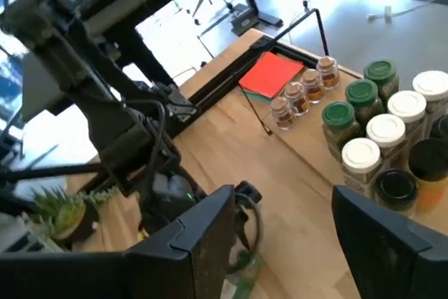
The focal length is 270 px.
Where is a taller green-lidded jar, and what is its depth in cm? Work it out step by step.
Location: (342, 129)
Edges: (324, 135), (359, 125)
Span in pixels = sqrt((359 - 324)^2 + (135 - 125)^2) = 36 px
Real span ≈ 5.1 cm
Depth = focal length * real span / span in pixels = 270 * 5.1 / 36 = 38.2 cm
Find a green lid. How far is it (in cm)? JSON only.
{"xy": [360, 90], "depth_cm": 38.5}
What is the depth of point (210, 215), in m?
0.077
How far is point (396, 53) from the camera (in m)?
1.690
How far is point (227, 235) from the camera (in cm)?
9.0
